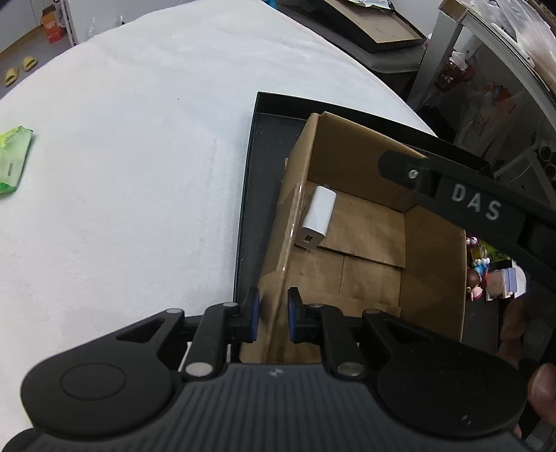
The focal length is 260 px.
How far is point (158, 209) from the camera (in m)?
0.232
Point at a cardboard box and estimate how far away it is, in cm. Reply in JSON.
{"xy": [386, 255], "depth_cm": 24.9}
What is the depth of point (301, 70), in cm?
34.3
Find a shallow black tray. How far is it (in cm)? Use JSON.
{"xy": [280, 116], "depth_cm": 29.6}
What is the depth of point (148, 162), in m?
0.247
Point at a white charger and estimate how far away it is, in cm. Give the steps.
Location: (311, 233)
Edge pixels: (305, 248), (330, 189)
Apparent size = √((330 - 305)² + (248 - 189)²) = 64 px
Real size ≈ 5.6 cm
Depth = focal length × real size / apparent size = 260 × 5.6 / 64 = 22.8 cm
